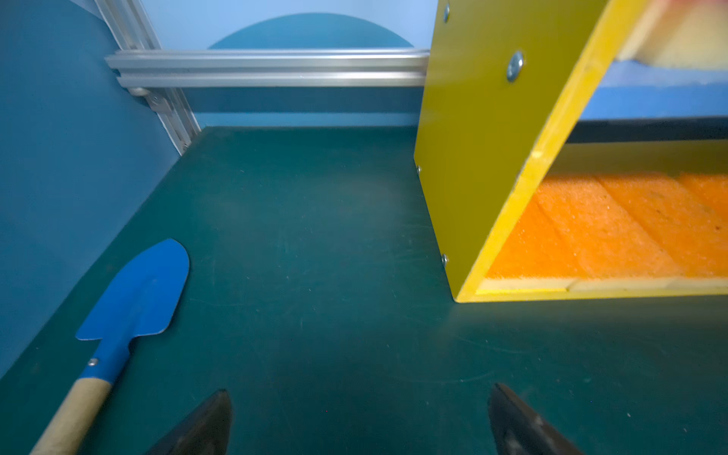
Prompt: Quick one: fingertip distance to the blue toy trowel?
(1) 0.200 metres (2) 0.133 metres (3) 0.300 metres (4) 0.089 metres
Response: (1)

